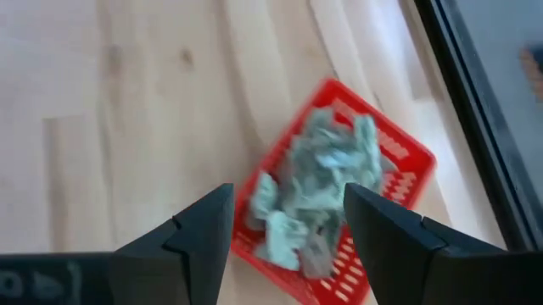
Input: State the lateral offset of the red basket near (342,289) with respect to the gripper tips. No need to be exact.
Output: right 4 centimeters
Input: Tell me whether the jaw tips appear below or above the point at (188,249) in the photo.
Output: above
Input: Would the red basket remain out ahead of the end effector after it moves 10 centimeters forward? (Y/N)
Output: N
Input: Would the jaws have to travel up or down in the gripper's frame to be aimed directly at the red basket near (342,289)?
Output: down
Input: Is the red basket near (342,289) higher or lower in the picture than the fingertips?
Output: lower
